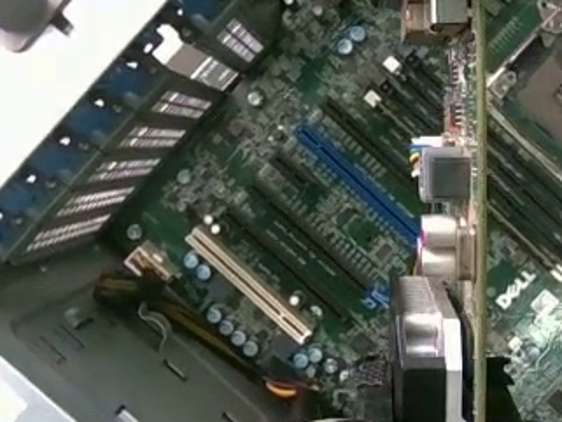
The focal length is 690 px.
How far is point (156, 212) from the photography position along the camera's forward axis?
40.1 centimetres

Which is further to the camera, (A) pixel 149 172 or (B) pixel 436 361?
(A) pixel 149 172

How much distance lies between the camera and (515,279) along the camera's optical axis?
1.236 feet

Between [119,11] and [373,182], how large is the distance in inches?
7.21

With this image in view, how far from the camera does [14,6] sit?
0.40 meters

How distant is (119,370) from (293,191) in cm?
13.3

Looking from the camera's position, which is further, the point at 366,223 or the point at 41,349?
the point at 366,223

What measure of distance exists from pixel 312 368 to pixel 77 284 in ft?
0.43

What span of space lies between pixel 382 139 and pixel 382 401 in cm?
26.3

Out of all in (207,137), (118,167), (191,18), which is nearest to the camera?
(191,18)

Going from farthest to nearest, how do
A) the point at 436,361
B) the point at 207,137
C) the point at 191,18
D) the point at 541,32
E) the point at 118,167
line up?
the point at 207,137 → the point at 541,32 → the point at 118,167 → the point at 191,18 → the point at 436,361

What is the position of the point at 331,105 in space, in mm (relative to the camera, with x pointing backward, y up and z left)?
(-375, 57, -28)

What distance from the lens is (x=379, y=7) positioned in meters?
0.37

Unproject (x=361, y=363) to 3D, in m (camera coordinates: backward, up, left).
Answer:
(-0.392, -0.086, -0.046)

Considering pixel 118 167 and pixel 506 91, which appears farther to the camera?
pixel 506 91

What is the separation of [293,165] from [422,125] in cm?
7.4

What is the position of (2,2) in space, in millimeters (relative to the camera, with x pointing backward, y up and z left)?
(-388, 112, 147)

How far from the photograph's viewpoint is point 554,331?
37.6cm

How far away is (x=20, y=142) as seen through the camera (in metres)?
0.25

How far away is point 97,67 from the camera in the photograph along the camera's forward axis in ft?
0.80

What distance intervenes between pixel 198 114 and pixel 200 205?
0.05 metres

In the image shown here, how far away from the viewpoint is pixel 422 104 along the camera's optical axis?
0.37 m

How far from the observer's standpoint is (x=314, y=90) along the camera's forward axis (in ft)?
1.25
